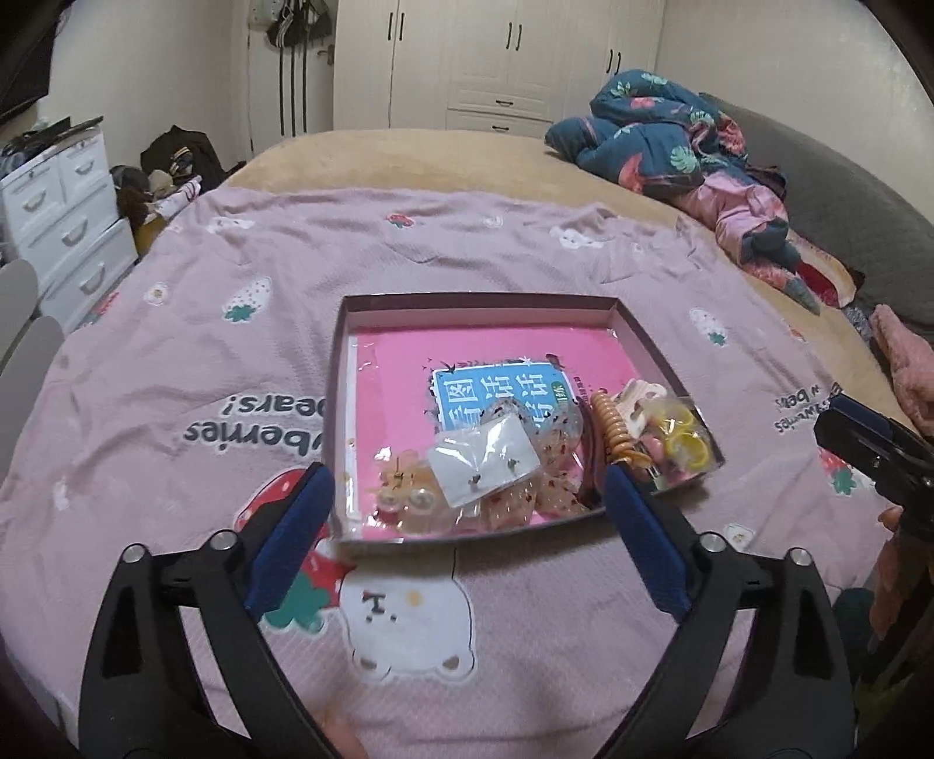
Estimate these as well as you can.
Q: If you guide a person facing the camera toward the pink strawberry-and-bear cover at (234, 362) by clock directions, with 12 straight ahead, is it closer to 9 o'clock or 3 o'clock?
A: 3 o'clock
Q: If the pink strawberry-and-bear cover at (234, 362) must end up exactly halfway across the photo, which way does it travel, right or left?
A: Right
